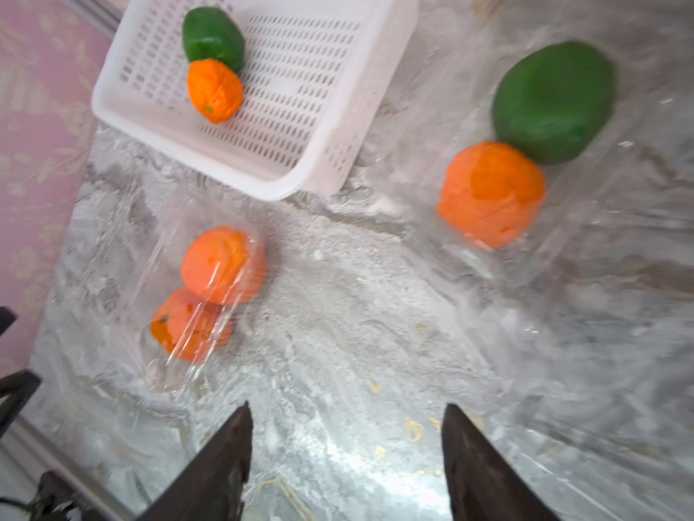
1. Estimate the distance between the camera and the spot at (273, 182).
About 20.0 cm.
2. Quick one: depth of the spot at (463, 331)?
23.4 cm.
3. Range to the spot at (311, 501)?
About 26.0 cm from the camera.
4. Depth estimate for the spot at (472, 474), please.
7.2 cm.
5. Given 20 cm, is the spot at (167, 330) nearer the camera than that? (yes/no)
No.
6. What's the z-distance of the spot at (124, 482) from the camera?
About 35.7 cm.
